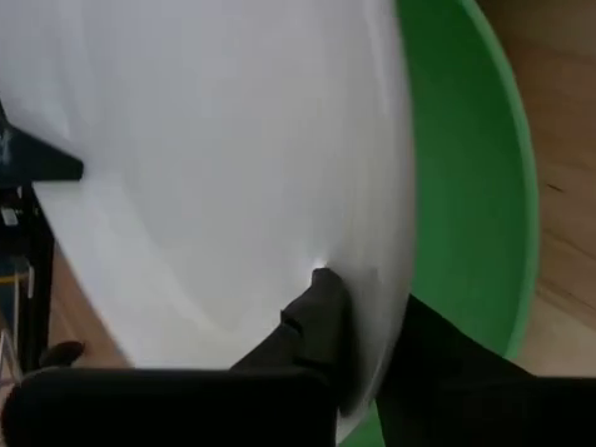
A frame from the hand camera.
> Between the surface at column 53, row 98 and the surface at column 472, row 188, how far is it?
Approx. 0.193 metres
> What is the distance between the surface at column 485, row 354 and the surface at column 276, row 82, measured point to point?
Approx. 0.085 metres
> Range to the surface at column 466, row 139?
Approx. 0.146 metres
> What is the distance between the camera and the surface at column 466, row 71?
Approx. 0.141 metres
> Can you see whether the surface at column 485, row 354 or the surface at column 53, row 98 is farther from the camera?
The surface at column 53, row 98
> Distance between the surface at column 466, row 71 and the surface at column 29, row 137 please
Approx. 0.193 metres
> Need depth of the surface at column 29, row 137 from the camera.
Approx. 0.193 metres
